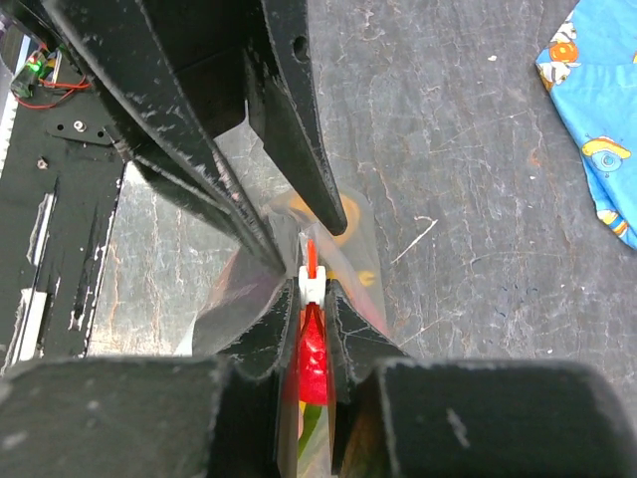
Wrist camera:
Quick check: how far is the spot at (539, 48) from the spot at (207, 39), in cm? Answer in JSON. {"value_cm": 45}
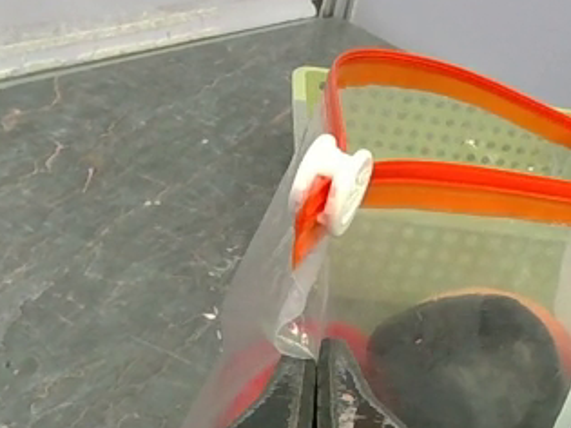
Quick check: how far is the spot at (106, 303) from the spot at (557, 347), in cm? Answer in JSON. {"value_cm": 33}
